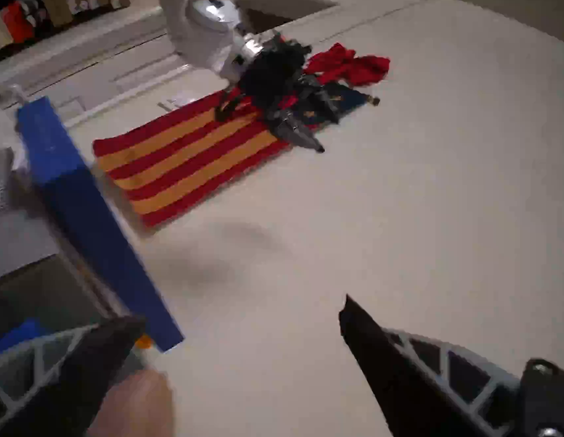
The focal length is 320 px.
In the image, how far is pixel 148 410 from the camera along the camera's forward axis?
0.12m

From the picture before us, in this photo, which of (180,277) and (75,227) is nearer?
(75,227)

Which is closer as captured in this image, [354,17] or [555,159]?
[555,159]

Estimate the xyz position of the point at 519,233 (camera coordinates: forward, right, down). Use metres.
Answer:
(0.621, 0.473, 0.026)

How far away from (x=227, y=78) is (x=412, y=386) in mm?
509

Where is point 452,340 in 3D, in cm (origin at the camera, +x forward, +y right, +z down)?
(48.5, 26.8, 18.6)

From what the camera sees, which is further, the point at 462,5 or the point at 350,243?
the point at 462,5

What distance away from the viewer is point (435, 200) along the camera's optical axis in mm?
680

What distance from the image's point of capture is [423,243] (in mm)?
610

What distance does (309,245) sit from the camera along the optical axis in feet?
2.00

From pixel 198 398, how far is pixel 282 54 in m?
0.52

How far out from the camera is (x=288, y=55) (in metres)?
0.47

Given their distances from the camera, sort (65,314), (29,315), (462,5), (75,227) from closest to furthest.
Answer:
(29,315) < (65,314) < (75,227) < (462,5)

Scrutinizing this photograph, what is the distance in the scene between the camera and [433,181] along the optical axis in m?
0.72

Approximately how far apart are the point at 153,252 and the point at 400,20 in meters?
1.47

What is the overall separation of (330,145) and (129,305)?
0.62m

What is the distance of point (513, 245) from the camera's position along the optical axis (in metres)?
0.60

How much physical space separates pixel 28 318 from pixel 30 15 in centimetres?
205.5

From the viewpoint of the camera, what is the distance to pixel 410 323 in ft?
1.66

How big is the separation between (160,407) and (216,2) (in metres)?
0.51

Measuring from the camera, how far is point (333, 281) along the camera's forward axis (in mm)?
556

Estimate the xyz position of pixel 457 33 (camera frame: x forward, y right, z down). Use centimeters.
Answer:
(131.6, 75.9, -78.9)

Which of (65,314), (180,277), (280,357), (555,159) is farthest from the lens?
(555,159)
